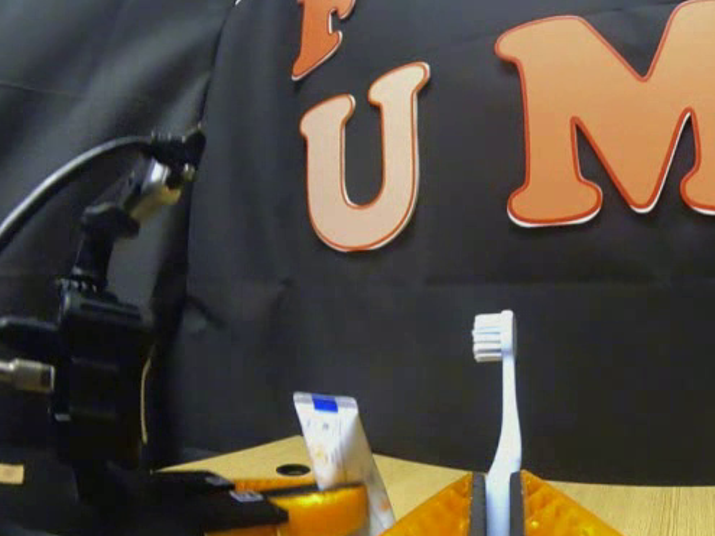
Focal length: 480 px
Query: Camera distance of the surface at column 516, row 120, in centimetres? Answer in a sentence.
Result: The camera sees the surface at column 516, row 120 at a depth of 52.0 centimetres.
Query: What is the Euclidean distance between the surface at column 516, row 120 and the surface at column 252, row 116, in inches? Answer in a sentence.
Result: A straight line from the surface at column 516, row 120 to the surface at column 252, row 116 would be 25.1 inches long.
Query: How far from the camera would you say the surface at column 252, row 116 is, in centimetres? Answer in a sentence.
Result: From the viewpoint of this photo, the surface at column 252, row 116 is 95.8 centimetres away.
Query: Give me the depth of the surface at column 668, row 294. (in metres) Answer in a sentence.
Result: Looking through the camera, the surface at column 668, row 294 is about 0.402 metres away.
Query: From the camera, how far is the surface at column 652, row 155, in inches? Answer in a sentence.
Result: The surface at column 652, row 155 appears at a camera distance of 15.7 inches.
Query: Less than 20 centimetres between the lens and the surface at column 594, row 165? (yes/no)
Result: no
